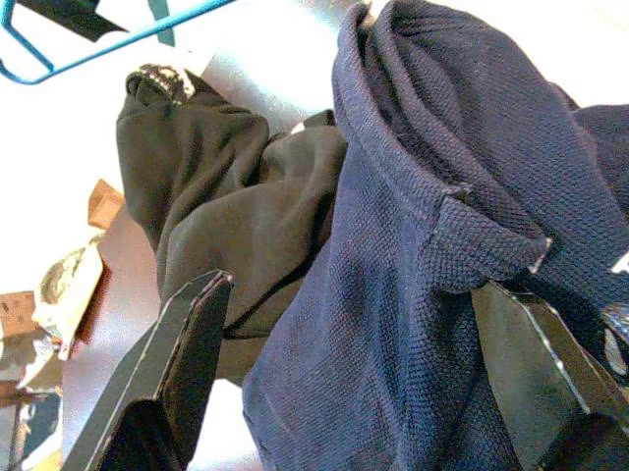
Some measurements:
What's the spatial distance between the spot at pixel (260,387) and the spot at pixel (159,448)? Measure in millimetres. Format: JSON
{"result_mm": 109}

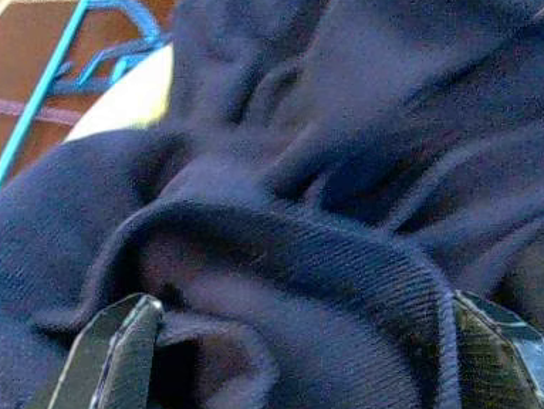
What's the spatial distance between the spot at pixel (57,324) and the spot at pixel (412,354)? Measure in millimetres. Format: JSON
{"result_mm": 72}

